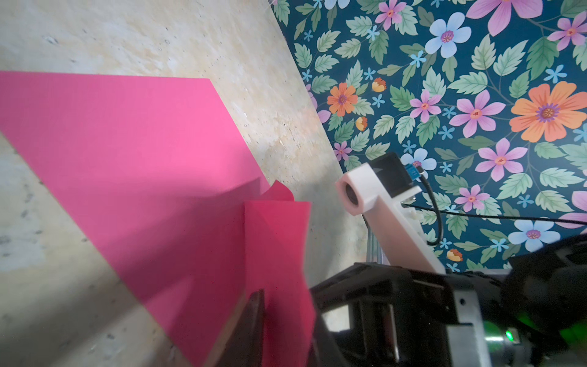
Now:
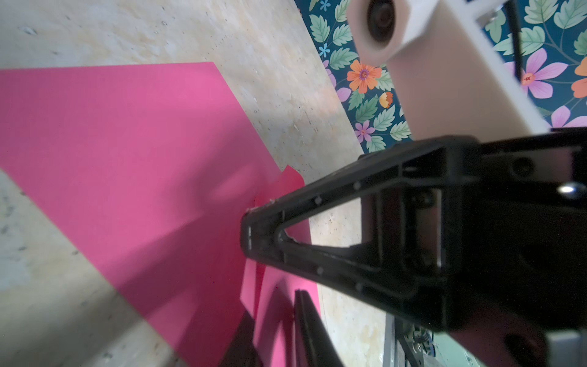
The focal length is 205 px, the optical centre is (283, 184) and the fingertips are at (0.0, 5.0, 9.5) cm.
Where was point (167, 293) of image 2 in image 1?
[163, 282]
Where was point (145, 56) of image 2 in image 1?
[149, 69]
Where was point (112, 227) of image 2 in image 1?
[117, 220]
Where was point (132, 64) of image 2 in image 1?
[138, 75]
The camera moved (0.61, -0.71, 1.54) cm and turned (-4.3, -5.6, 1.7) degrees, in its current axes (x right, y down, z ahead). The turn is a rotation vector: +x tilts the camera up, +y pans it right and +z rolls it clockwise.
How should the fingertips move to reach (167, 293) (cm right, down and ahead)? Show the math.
Match in image 1: (163, 282)
Lens distortion: small
Corrected for the turn = (163, 282) rotated by (4.3, 5.6, -1.7) degrees = (194, 262)
Shift in y = 262 - 293 = -31 px
Pixels from centre = 262 - 184 = 78 px
Depth = (focal length · move down - pixels from centre · move ahead) / shift = (205 · (-0.71) - 78 · 1.54) / (-31) = (-145.55 - 120.12) / (-31) = -265.67 / (-31) = 8.6 cm
Right of the camera ≈ -4.9 cm
Down from the camera ≈ 4.3 cm
Offset = (right, down, depth) - fingertips = (-4.9, 4.3, 8.6) - (0.0, 5.0, 9.5) = (-4.9, -0.7, -0.9) cm
Between the fingers? maybe
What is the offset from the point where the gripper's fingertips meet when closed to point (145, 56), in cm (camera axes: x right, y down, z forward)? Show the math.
Match in image 1: (149, 69)
Lens distortion: small, but non-square pixels can throw off triangulation
Depth ≈ 12.8 cm
Right of the camera ≈ -8.7 cm
Down from the camera ≈ -7.5 cm
Offset = (right, down, depth) - fingertips = (-8.7, -7.5, 12.8) - (0.0, 5.0, 9.5) = (-8.7, -12.5, 3.3) cm
Between the fingers? no
